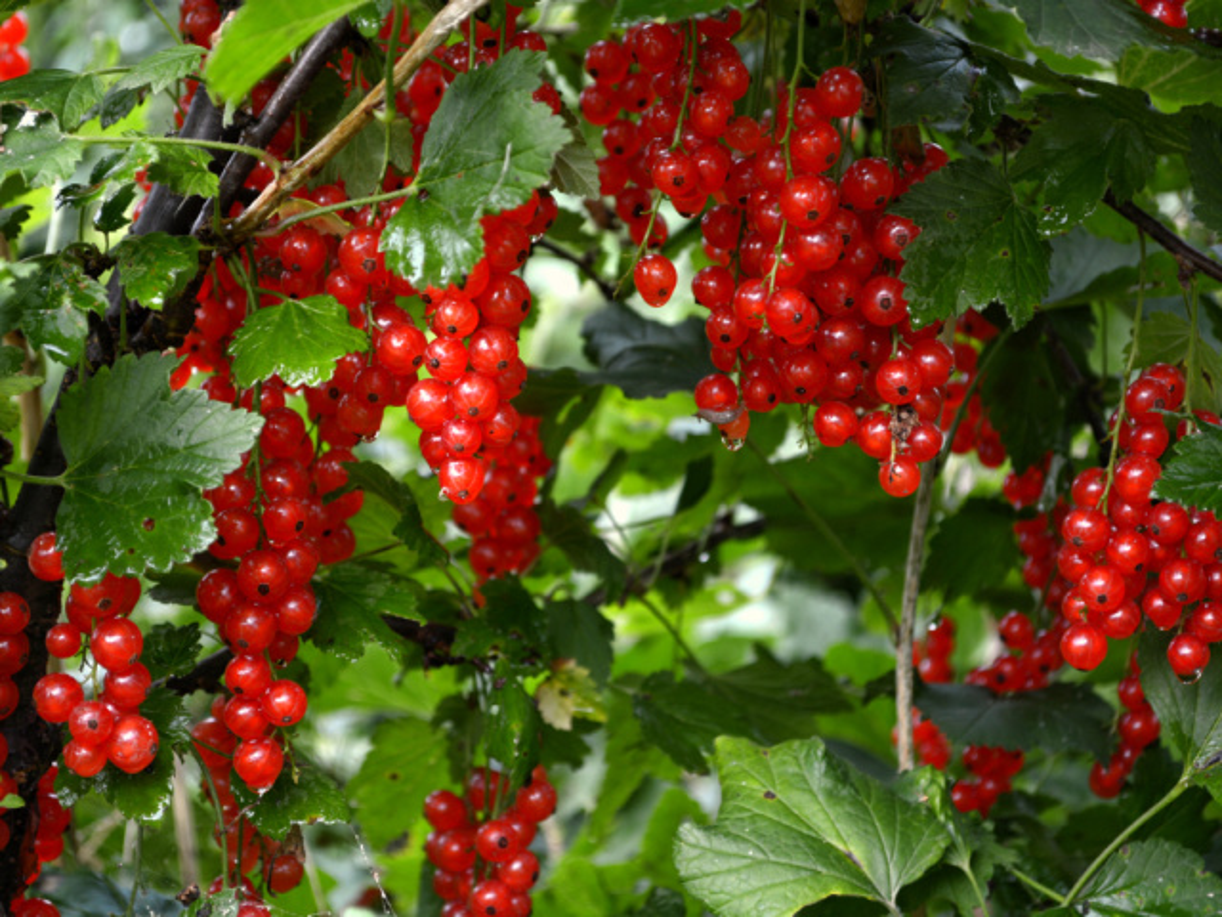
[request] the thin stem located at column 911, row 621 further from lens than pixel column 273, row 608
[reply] Yes.
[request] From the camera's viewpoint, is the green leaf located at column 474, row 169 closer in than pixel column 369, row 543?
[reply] Yes.
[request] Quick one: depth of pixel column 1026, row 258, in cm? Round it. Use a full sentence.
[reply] Pixel column 1026, row 258 lies at roughly 34 cm from the camera.
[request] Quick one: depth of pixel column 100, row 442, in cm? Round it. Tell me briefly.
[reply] Pixel column 100, row 442 sits 31 cm from the camera.
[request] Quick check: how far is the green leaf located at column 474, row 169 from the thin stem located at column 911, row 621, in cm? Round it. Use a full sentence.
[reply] The distance separating the green leaf located at column 474, row 169 and the thin stem located at column 911, row 621 is roughly 17 cm.
